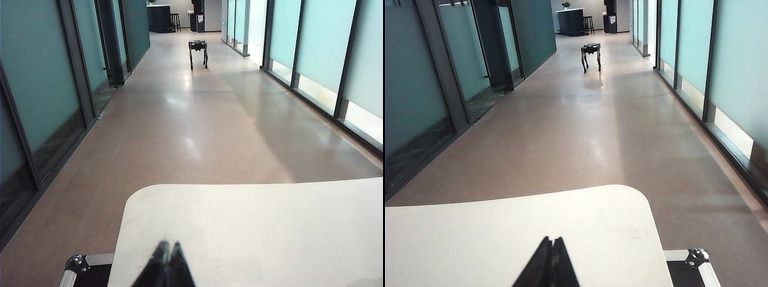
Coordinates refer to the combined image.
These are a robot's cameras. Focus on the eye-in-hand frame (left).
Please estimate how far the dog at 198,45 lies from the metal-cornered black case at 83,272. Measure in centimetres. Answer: I get 525.0 centimetres.
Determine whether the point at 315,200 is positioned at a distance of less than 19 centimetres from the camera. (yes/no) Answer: No.
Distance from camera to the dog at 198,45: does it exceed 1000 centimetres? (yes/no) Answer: No.
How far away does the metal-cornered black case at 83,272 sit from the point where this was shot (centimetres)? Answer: It's about 59.1 centimetres away.
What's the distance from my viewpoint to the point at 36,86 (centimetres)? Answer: The camera is 183.5 centimetres from the point at 36,86.
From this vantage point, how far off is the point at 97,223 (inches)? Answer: Somewhere near 58.4 inches.
